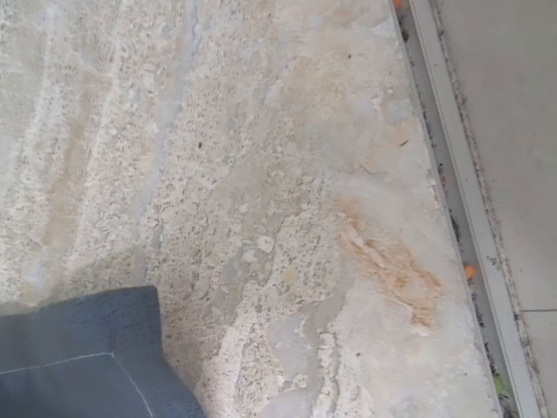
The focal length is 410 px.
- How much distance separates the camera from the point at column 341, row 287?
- 16.2 centimeters
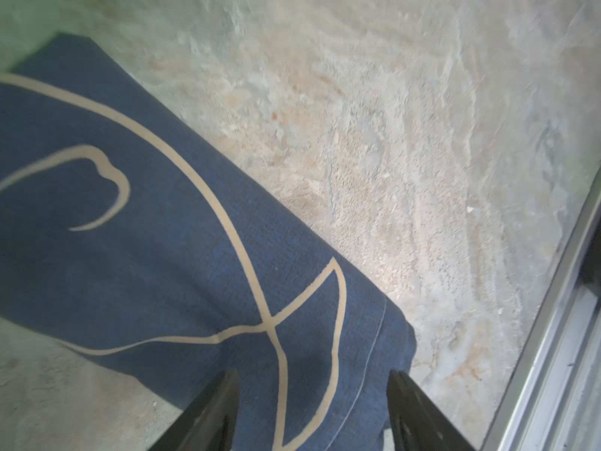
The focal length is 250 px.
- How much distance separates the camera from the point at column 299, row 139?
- 17.5 centimeters
